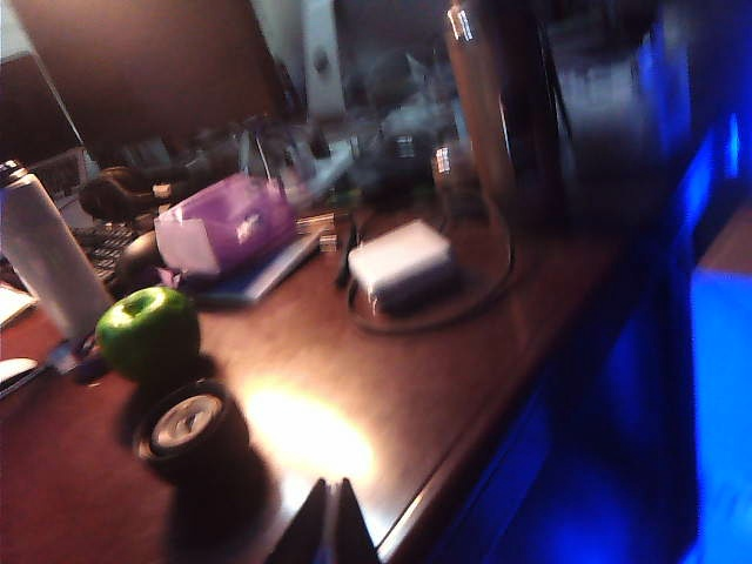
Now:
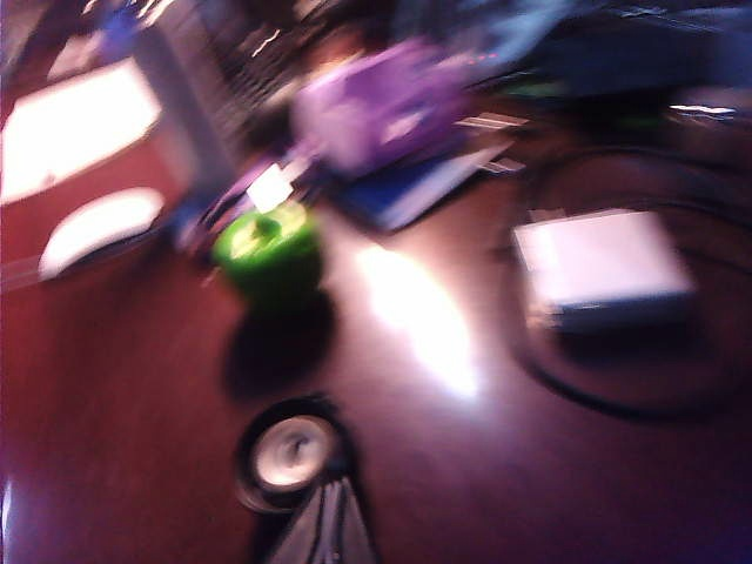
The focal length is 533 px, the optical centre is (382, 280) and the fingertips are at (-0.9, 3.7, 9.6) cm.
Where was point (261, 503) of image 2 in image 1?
[166, 456]
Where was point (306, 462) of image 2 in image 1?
[200, 423]
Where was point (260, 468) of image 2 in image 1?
[162, 442]
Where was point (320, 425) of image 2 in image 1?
[206, 399]
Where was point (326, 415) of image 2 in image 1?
[210, 390]
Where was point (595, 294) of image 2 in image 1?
[394, 272]
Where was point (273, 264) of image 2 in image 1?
[150, 322]
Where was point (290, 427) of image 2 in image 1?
[183, 407]
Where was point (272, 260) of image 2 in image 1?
[148, 319]
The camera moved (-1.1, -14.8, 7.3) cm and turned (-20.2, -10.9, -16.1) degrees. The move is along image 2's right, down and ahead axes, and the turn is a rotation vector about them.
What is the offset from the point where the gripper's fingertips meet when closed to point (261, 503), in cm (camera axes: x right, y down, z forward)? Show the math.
Match in image 1: (166, 456)
Lens distortion: small
Without the rotation = (166, 456) rotated by (20.2, 10.9, 16.1) degrees = (270, 213)
Parallax in y = 213 − 503 = -290 px
Pixels from centre = 213 − 280 = -67 px
Depth = (focal length × move down − pixels from centre × move ahead) / parallax = (533 × (-14.8) − (-67) × 7.3) / (-290) = (-7888.4 − (-489.1)) / (-290) = -7399.3 / (-290) = 25.5 cm
Right of the camera = (x − centre x) × depth / focal length = (261 − 382) × 25.5 / 533 = -5.8 cm
Down from the camera = (y − centre y) × depth / focal length = (503 − 280) × 25.5 / 533 = 10.7 cm
From the fingertips = (right, down, depth) − fingertips = (-5.8, 10.7, 25.5) − (-0.9, 3.7, 9.6) = (-4.9, 7.0, 15.9) cm
Between the fingers? no
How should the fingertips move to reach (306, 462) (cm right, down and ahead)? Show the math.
Match in image 1: (200, 423)
Lens distortion: small
Without the rotation = (200, 423) rotated by (20.2, 10.9, 16.1) degrees = (305, 193)
Parallax in y = 193 − 462 = -269 px
Pixels from centre = 193 − 280 = -87 px
Depth = (focal length × move down − pixels from centre × move ahead) / parallax = (533 × (-14.8) − (-87) × 7.3) / (-269) = (-7888.4 − (-635.1)) / (-269) = -7253.3 / (-269) = 27.0 cm
Right of the camera = (x − centre x) × depth / focal length = (306 − 382) × 27.0 / 533 = -3.8 cm
Down from the camera = (y − centre y) × depth / focal length = (462 − 280) × 27.0 / 533 = 9.2 cm
From the fingertips = (right, down, depth) − fingertips = (-3.8, 9.2, 27.0) − (-0.9, 3.7, 9.6) = (-2.9, 5.5, 17.4) cm
Between the fingers? no
